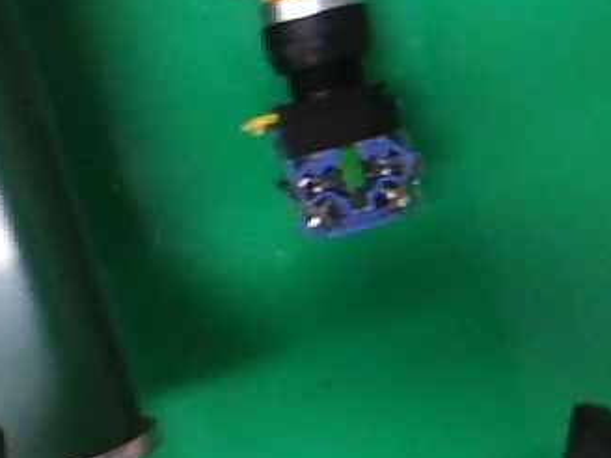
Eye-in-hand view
the spot at (231, 26) camera range - 26.3 centimetres.
the green tray @ (585, 92) depth from viewpoint - 27.5 centimetres.
the spot at (407, 263) ↔ the green tray @ (585, 92) distance - 7.3 centimetres.
depth to the spot at (151, 103) - 25.9 centimetres.
point-to-point distance the spot at (576, 308)–the spot at (325, 58) - 10.9 centimetres.
